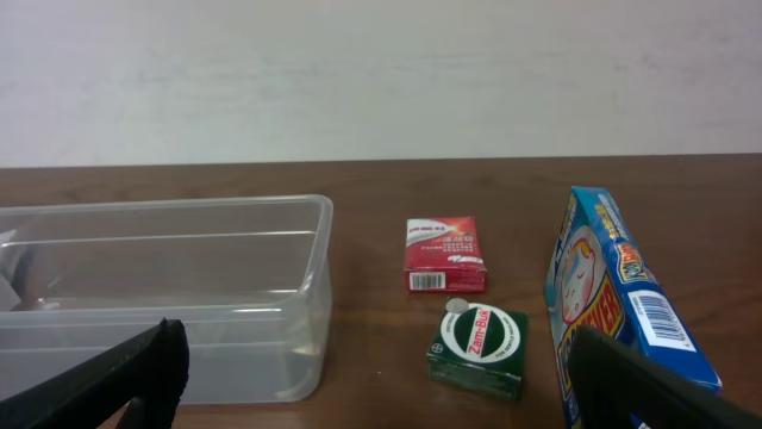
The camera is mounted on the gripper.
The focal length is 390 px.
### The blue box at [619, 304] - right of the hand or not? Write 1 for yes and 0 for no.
1

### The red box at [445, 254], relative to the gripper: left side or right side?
right

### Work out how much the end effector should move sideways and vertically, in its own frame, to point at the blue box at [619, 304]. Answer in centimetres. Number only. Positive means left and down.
-12.5, 5.5

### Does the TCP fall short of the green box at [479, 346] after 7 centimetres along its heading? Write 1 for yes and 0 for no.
1

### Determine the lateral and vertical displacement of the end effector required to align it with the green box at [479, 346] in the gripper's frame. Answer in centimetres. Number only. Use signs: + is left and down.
-6.9, 12.2

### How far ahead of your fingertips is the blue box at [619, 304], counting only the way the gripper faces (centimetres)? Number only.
9.1

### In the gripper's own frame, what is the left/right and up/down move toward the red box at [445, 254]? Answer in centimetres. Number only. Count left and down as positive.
-5.9, 10.4

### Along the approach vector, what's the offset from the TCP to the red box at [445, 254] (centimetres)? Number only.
22.5

